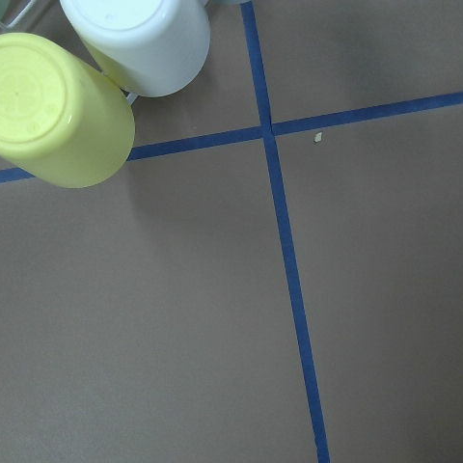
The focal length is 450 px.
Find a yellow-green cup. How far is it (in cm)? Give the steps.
Position in the image: (34, 103)
Edges: (14, 163), (76, 58)
Size in the image = sqrt((76 - 14)^2 + (163 - 58)^2) = 122 px
Real size ≈ 5.8 cm
Distance = focal length * real size / size in the image = 450 * 5.8 / 122 = 21.4 cm
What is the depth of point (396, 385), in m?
0.373
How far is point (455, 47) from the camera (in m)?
0.362
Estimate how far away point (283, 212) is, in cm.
36.5
